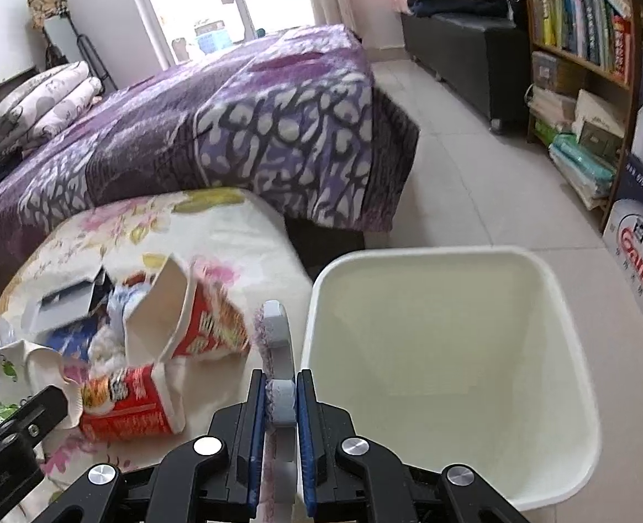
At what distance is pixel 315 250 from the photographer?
2.198 ft

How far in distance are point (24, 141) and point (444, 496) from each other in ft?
6.637

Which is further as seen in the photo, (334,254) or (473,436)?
(334,254)

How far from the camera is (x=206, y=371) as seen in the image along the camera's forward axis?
253 millimetres

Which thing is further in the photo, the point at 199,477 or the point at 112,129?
the point at 112,129

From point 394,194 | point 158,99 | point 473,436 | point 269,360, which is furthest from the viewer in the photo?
point 158,99

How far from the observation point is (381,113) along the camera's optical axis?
497mm

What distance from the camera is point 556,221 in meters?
0.681

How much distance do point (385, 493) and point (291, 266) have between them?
0.970 feet

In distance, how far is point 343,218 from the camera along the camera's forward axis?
486mm

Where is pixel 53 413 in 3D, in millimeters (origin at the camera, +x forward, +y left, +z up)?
(114, 129, -71)

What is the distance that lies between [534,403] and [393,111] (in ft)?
1.461

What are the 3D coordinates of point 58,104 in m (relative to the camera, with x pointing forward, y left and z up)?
(1.287, 1.365, 0.911)

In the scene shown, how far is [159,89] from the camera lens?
944mm

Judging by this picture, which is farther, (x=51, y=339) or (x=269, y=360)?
(x=51, y=339)

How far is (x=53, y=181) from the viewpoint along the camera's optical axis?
0.565 m

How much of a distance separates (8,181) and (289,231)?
48.30 inches

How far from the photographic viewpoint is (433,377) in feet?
1.309

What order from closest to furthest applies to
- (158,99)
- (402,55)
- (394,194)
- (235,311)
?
1. (235,311)
2. (394,194)
3. (158,99)
4. (402,55)

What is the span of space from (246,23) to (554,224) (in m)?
2.380

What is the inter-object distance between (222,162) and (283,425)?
47.6 cm

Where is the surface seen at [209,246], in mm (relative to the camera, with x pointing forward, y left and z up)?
(382, 130, 19)

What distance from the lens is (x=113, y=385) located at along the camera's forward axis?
203 millimetres
